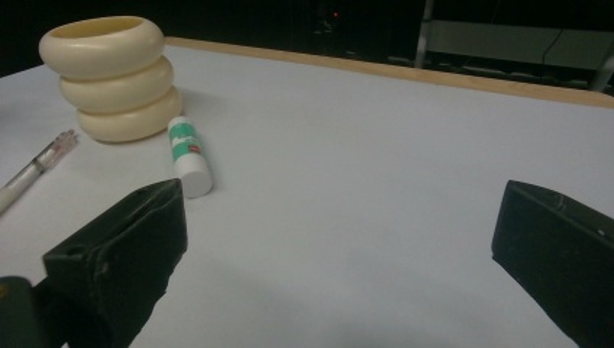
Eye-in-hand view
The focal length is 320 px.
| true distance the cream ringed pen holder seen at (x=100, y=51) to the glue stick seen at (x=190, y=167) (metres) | 0.13 |
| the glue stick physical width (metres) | 0.02 |
